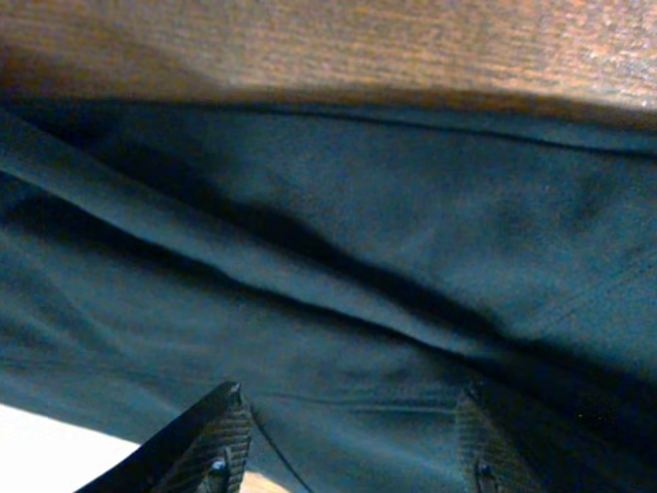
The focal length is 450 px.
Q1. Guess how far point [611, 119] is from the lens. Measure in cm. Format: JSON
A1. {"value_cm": 10.1}

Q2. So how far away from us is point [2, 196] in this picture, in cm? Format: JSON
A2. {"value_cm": 15.9}

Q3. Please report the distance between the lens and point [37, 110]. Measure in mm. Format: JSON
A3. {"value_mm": 148}

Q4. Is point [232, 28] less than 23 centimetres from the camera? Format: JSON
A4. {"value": true}

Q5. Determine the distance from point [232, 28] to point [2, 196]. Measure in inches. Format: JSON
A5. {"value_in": 4.1}

